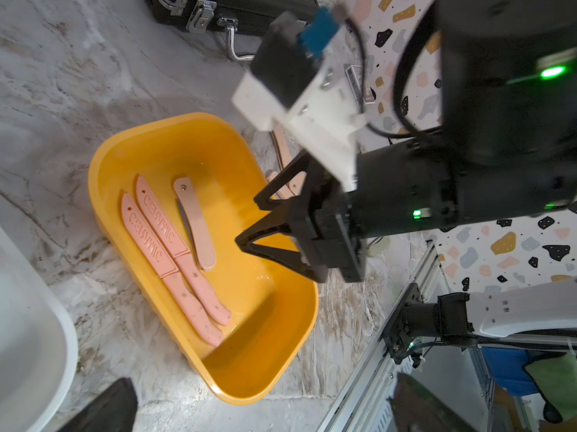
Query: Would it be wrong to say the gripper is to the right of the black briefcase in the wrist camera image? Answer in JSON.
Result: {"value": "no"}
Query: Relative to the black briefcase, is steering to the right a move away from or toward it? Answer in JSON.
Result: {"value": "away from"}
Query: Where should a text box go to avoid covering the yellow tub near (192, 145), right or left? Answer in JSON.
Result: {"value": "right"}
